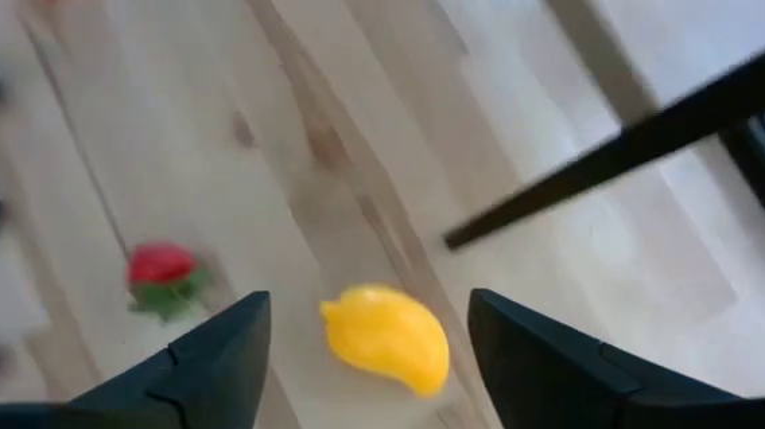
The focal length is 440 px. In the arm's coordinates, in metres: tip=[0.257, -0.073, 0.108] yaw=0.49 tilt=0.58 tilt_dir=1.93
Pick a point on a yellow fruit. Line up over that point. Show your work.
Yellow fruit: pixel (384, 335)
Spot straight below the gripper: (345, 324)
Gap right in the image ≈ 0.017 m
Gap up in the image ≈ -0.006 m
Image right, in the arm's axes = (cos(yaw), sin(yaw)) = (cos(0.49), sin(0.49)) = (0.882, 0.471)
Image up, in the arm's axes = (-sin(yaw), cos(yaw)) = (-0.471, 0.882)
Move = gap right × image right + gap up × image up = 0.017 × (0.882, 0.471) + (-0.006) × (-0.471, 0.882) = (0.018, 0.003) m
Target = tip + move = (0.257, -0.073) + (0.018, 0.003) = (0.275, -0.070) m
Length of the move = √(0.018² + 0.003²) = 0.018 m
Already lined up (within 0.02 m)? 0.018 < 0.02, so yes
